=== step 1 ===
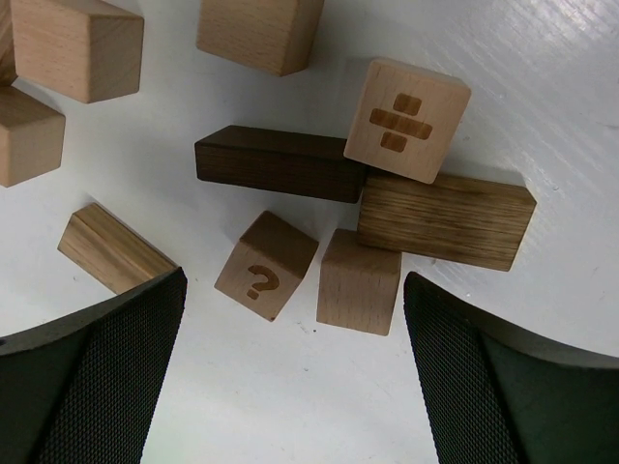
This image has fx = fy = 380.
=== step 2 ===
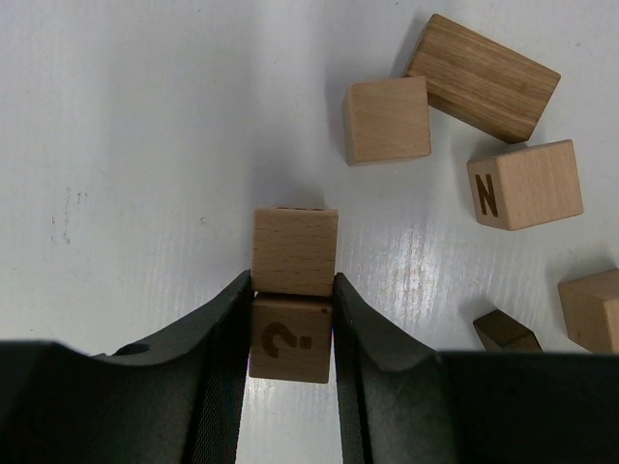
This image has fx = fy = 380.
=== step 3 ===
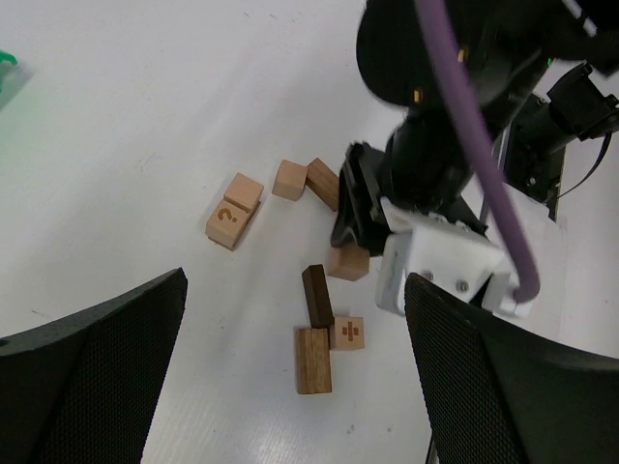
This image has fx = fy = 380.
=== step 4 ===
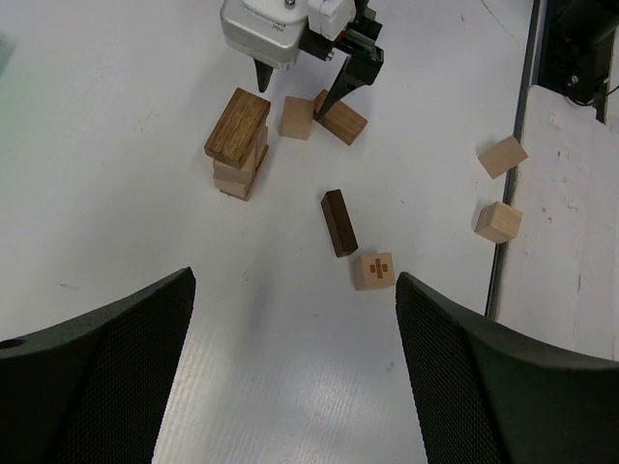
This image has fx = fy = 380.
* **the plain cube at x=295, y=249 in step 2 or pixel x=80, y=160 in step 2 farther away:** pixel x=80, y=160 in step 2
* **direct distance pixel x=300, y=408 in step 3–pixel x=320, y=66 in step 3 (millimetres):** 425
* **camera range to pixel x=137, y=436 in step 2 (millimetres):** 56
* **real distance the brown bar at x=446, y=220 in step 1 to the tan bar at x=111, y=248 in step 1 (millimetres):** 157
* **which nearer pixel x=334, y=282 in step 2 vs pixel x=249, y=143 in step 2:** pixel x=334, y=282 in step 2
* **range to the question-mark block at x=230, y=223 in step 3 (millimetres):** 351
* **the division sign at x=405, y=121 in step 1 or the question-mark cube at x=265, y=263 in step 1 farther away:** question-mark cube
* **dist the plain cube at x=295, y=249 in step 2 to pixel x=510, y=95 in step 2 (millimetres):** 110
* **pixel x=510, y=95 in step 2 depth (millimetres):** 155
